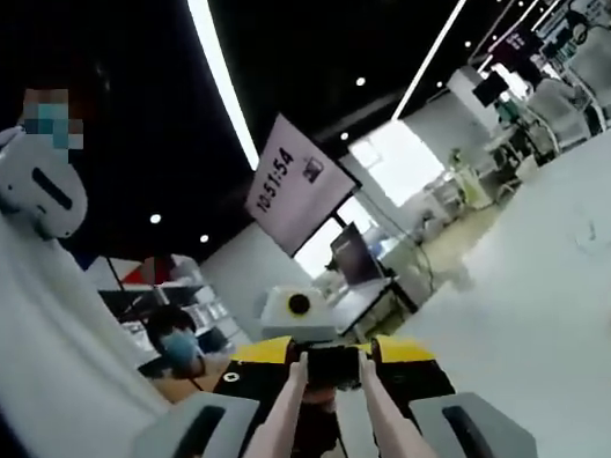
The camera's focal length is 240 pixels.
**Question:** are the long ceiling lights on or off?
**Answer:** switched on

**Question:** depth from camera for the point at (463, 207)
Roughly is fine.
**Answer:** It's roughly 3756 millimetres from the lens.

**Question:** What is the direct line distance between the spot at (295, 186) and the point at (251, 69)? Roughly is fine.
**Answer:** About 2176 millimetres apart.

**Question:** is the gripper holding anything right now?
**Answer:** it doesn't look like it's clearly holding anything.

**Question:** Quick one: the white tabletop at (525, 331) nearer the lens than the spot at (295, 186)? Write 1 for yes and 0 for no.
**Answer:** 1

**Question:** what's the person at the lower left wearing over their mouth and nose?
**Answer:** a blue face mask

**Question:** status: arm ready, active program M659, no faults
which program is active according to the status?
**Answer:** the active program is M659.

